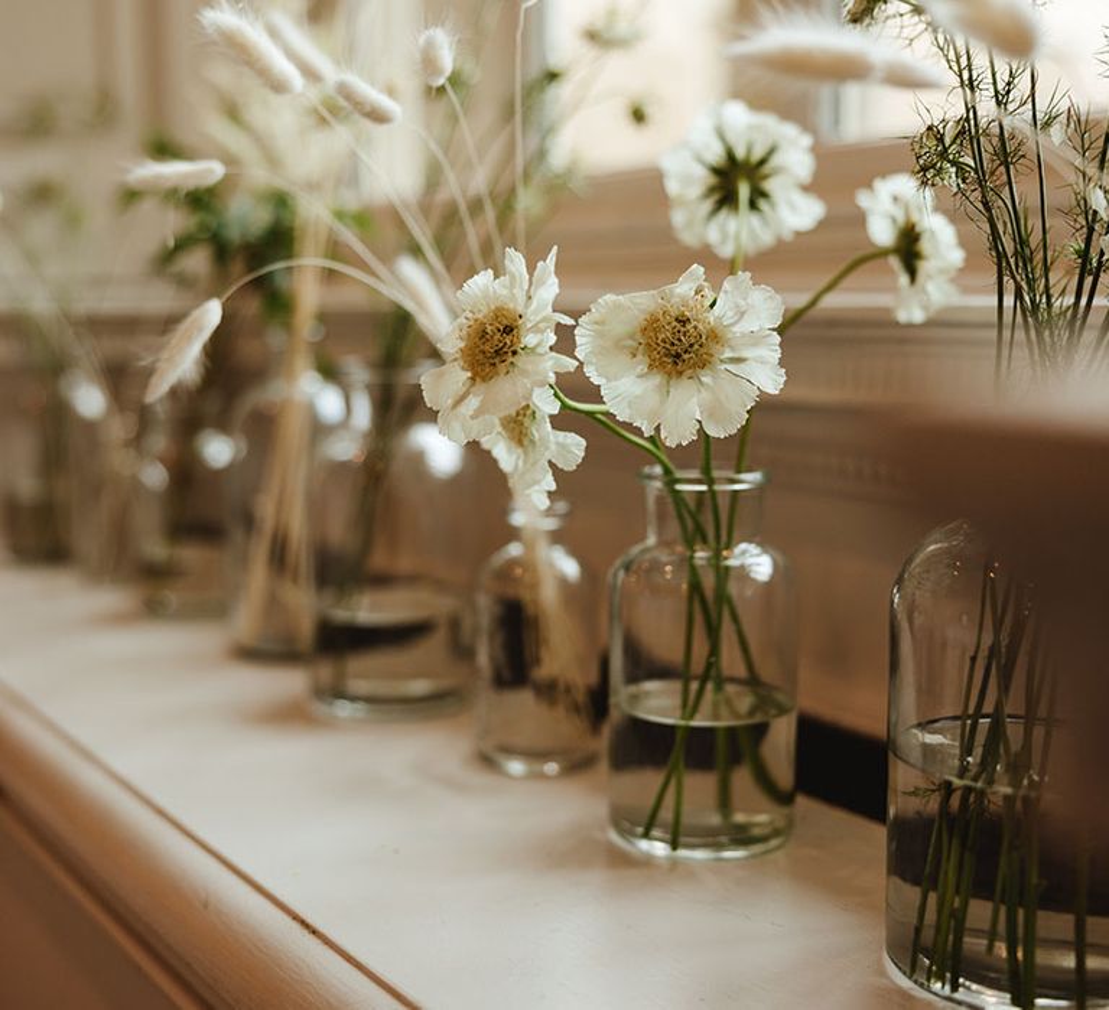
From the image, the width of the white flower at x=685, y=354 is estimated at 6.5 centimeters.
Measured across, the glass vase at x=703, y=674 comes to 7.0 centimeters.
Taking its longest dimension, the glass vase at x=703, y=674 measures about 14.7 centimeters.
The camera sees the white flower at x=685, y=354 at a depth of 75.9 centimeters.
